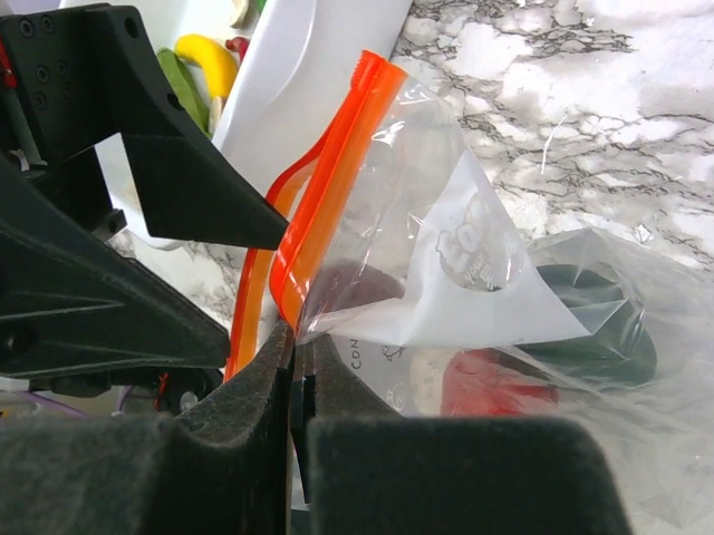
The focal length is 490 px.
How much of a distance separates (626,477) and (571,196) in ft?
0.545

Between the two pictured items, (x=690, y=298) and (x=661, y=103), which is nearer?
(x=690, y=298)

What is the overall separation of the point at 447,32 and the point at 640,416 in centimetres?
30.5

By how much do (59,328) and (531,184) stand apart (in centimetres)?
28.8

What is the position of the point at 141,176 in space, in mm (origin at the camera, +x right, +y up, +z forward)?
(-97, 41, 210)

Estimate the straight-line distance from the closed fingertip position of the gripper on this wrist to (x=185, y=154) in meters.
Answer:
0.100

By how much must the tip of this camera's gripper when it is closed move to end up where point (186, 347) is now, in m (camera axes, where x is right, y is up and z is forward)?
(-0.036, -0.006, 0.000)

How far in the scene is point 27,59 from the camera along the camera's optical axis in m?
0.156

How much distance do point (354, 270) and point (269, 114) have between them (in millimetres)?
222

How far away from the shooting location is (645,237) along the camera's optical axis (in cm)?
28.7

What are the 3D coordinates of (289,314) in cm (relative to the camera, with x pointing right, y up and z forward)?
(-1.8, -1.3, 12.8)

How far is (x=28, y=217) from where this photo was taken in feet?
0.416

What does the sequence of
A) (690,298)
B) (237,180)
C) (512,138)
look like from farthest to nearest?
(512,138), (690,298), (237,180)

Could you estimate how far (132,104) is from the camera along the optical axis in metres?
0.193

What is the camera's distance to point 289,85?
321 mm

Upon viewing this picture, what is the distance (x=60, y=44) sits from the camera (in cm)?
17.0

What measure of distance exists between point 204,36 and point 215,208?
48.9 centimetres

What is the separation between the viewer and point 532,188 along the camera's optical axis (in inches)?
12.99

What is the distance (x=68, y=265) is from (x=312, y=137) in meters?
0.258

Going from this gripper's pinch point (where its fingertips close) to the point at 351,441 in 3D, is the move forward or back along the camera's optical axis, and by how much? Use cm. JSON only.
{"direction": "back", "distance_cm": 11.5}

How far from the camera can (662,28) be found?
0.301 meters

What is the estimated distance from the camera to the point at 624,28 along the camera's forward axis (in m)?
0.313

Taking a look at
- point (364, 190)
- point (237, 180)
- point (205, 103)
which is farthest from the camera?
point (205, 103)

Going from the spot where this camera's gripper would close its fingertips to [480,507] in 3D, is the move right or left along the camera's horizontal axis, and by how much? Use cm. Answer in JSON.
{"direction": "right", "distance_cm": 2.5}

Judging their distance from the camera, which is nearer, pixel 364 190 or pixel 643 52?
pixel 364 190

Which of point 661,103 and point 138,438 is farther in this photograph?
point 661,103

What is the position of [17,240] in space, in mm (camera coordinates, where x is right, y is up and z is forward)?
(-93, 7, 125)
